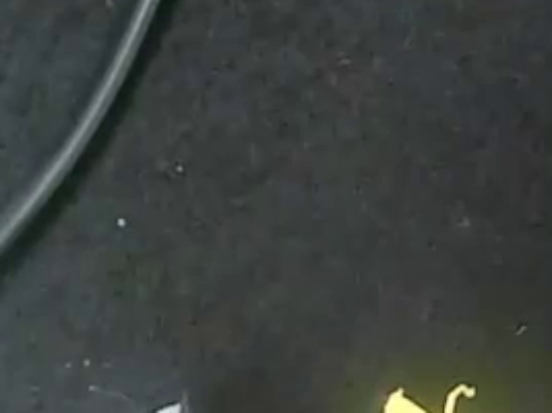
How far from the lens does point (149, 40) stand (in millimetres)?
136

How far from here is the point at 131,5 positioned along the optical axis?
0.135 meters

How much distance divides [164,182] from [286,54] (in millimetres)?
26

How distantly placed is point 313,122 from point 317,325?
3.0cm

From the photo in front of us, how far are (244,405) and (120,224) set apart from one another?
0.032m

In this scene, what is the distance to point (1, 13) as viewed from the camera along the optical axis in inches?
5.20

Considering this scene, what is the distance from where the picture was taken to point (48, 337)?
0.130 metres

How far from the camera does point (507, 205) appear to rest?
143 mm

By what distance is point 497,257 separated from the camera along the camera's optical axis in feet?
0.466

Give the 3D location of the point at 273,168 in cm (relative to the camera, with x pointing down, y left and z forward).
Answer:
(-0.5, 0.0, 13.7)

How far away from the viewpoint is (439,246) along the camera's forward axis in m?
0.141

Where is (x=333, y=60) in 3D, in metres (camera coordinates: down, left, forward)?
(-0.021, -0.008, 0.140)

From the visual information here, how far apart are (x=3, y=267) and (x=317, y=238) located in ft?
0.146

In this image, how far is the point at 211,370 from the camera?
13.4 cm

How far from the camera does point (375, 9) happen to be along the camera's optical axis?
0.142 meters

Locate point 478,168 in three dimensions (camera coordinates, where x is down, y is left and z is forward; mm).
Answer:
(-6, -30, 142)

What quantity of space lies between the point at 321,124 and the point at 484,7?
0.031 meters
